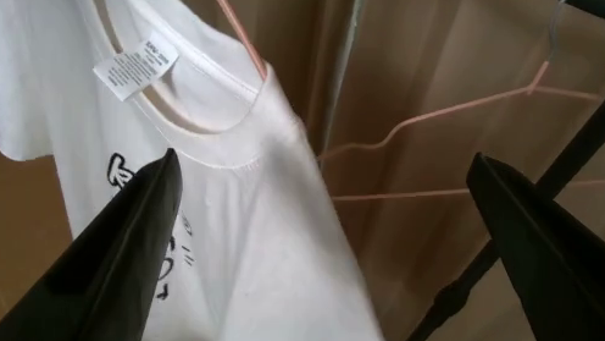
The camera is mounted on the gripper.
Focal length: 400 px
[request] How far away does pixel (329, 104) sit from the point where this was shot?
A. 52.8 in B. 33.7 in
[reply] B
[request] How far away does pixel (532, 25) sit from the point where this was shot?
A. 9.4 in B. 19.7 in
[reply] B
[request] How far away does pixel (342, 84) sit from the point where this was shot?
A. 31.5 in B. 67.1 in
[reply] A
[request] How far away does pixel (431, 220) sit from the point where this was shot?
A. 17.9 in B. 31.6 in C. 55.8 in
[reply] B
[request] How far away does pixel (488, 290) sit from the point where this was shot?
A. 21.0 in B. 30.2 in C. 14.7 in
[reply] B
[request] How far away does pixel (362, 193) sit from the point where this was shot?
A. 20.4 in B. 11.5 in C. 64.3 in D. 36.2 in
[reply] D
